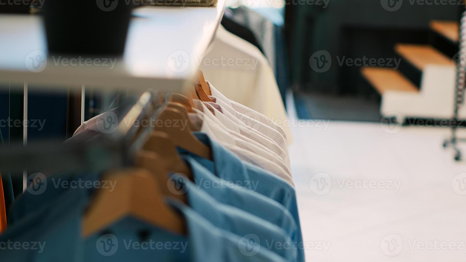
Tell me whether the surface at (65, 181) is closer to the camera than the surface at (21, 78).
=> No
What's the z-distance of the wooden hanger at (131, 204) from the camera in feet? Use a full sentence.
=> The wooden hanger at (131, 204) lies at roughly 4.3 ft from the camera.
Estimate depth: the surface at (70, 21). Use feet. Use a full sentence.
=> The surface at (70, 21) sits 4.8 ft from the camera.
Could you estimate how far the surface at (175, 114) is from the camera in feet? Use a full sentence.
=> From the viewpoint of this photo, the surface at (175, 114) is 4.9 ft away.
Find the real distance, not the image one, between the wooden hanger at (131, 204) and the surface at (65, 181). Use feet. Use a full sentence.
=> The actual distance between the wooden hanger at (131, 204) and the surface at (65, 181) is close to 0.8 ft.
